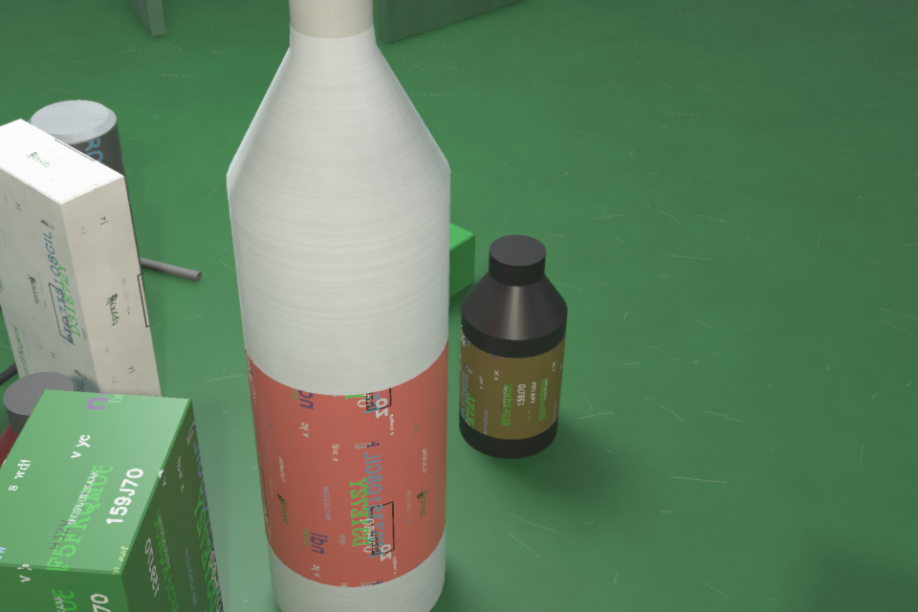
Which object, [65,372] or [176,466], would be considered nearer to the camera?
[176,466]

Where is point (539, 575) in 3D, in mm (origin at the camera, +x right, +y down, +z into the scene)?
(41, 137, 606)

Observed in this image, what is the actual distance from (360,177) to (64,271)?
23.8 cm

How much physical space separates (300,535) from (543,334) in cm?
17.3

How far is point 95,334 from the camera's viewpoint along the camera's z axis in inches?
24.46

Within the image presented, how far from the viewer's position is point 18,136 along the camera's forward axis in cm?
62.5

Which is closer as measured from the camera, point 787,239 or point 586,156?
point 787,239

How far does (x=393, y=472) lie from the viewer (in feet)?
1.677

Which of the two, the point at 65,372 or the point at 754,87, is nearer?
the point at 65,372

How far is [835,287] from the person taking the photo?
81.9 cm

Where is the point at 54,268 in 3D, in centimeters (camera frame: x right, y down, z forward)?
(-20.7, -1.9, 60.8)

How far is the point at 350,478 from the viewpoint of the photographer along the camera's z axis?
0.506 m

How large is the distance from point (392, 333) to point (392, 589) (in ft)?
0.489

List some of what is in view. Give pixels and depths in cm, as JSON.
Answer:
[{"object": "bottle", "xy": [512, 353], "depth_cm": 63.0}]

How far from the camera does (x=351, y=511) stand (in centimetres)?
51.7

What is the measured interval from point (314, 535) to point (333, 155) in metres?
0.187

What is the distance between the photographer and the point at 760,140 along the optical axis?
0.992 m

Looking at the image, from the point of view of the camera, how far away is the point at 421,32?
1.152 meters
